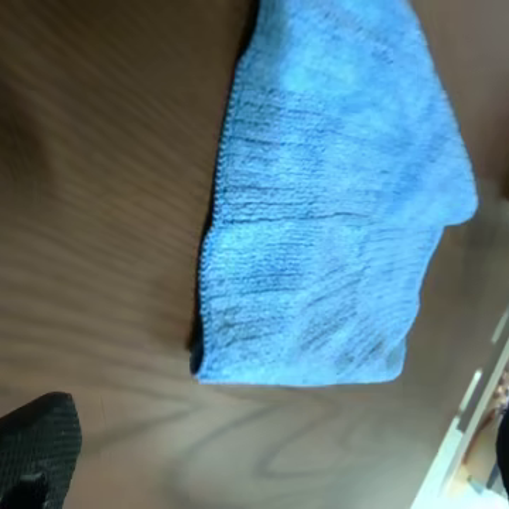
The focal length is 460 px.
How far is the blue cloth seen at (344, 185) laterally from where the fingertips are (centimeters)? right 3.6 centimeters
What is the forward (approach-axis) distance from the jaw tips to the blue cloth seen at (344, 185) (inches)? about 7.4 inches
